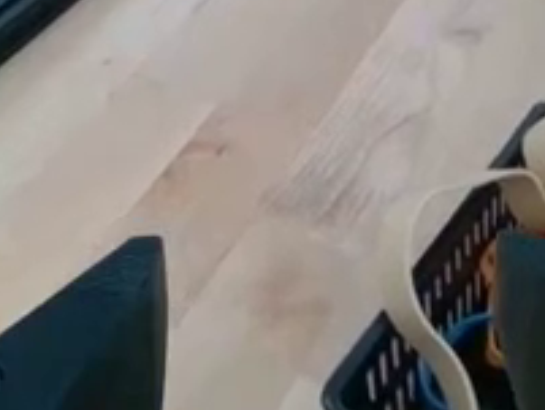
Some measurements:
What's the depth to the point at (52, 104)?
approximately 39.3 cm
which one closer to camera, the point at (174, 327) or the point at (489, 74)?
the point at (174, 327)
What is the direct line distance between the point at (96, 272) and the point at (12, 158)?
approximately 29.1 cm
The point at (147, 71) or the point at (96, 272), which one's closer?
the point at (96, 272)
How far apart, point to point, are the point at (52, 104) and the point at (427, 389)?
approximately 21.3 cm
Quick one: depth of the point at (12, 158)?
approximately 36.9 cm
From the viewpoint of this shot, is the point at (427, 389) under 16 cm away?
no
